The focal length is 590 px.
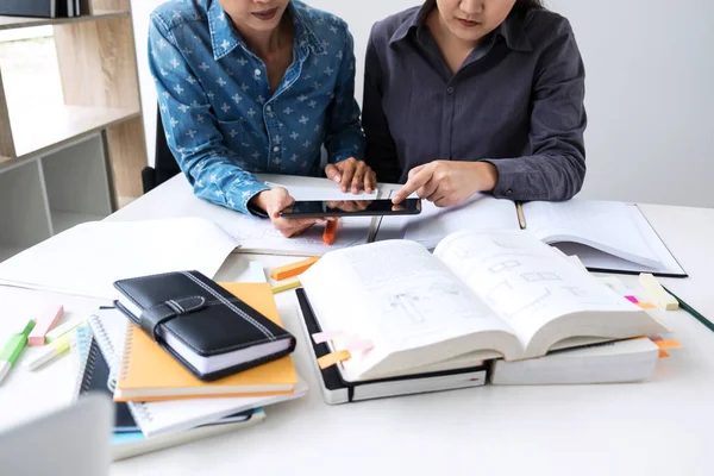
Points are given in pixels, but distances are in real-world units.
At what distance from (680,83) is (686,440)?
1.90 metres

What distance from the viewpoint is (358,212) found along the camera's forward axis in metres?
0.91

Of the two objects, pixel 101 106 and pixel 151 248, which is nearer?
pixel 151 248

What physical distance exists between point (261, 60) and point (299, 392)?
79cm

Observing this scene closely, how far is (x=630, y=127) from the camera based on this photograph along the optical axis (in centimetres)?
220

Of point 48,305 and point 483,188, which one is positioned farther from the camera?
point 483,188

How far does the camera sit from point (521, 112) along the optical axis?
1.27m

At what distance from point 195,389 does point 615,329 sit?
432 millimetres

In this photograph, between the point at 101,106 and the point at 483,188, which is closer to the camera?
the point at 483,188

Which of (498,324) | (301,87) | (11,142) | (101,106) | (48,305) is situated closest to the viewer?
(498,324)

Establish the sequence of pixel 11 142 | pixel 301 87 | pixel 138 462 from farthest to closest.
pixel 11 142, pixel 301 87, pixel 138 462

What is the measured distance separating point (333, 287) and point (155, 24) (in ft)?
2.36

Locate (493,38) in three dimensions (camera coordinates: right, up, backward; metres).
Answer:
(0.28, 0.40, -1.20)

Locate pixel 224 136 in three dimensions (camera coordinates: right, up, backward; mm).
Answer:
(-273, 209, -1222)

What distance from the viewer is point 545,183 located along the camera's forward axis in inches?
42.9

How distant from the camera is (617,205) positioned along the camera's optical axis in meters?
1.09

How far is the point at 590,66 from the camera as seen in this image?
2.12 m

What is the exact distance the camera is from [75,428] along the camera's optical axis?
0.84ft

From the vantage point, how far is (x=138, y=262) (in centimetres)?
81

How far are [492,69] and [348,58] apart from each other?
1.01 feet

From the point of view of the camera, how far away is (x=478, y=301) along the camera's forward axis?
2.11 ft

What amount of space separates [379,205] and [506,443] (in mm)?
486

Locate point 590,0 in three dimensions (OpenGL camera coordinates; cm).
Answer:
(80, 81, -203)
